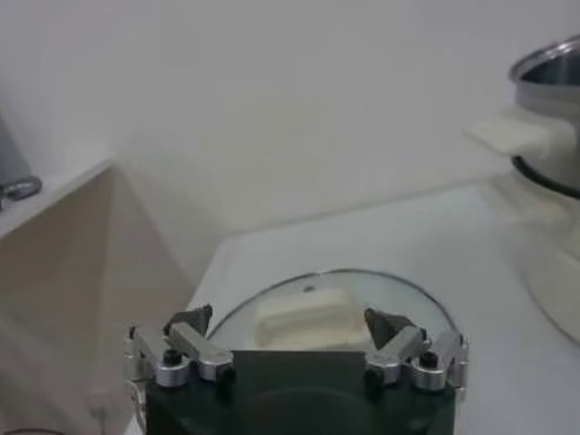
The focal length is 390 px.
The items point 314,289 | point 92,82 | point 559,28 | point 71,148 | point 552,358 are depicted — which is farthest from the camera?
point 71,148

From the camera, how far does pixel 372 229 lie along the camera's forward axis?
0.59m

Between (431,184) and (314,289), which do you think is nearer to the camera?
(314,289)

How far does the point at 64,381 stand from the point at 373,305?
91.8 centimetres

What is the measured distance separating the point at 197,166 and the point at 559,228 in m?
0.56

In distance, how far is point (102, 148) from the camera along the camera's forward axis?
710 mm

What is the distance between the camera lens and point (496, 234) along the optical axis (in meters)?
0.50

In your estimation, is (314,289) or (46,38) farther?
(46,38)

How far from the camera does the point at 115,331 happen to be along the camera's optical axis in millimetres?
878

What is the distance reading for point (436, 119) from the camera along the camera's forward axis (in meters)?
0.62

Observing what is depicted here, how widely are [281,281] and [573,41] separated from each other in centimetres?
40.1

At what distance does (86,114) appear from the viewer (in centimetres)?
68.8

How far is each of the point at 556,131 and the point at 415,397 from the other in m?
0.20

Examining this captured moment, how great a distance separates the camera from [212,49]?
0.62m

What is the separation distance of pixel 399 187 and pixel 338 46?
24.3 centimetres

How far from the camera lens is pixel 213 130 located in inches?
26.31

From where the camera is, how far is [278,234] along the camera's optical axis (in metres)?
0.68

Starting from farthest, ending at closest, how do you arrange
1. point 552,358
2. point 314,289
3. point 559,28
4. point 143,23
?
point 143,23
point 559,28
point 314,289
point 552,358

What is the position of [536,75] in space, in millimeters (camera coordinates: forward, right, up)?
(352, 217, 125)

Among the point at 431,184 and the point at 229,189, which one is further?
the point at 229,189

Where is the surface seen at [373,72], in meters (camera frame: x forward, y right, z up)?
(0.602, 0.127, 0.220)

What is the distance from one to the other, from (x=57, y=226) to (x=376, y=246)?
65.2 cm

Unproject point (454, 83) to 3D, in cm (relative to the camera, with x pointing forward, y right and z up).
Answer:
(59.4, 24.5, 20.0)
